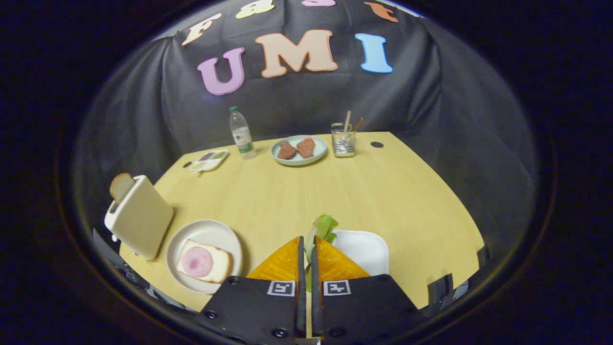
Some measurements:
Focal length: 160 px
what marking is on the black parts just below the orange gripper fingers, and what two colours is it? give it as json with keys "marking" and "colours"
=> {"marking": "square fiducial tag", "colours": ["black", "white"]}
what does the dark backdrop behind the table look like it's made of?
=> black fabric
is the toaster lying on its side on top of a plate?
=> no, it isn't
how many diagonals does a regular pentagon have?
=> a regular pentagon has five diagonals.
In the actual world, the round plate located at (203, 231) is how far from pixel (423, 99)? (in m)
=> Looks like 1.146 m.
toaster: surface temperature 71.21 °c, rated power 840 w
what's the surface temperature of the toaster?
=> the toaster's surface temperature is 71.21 °c.
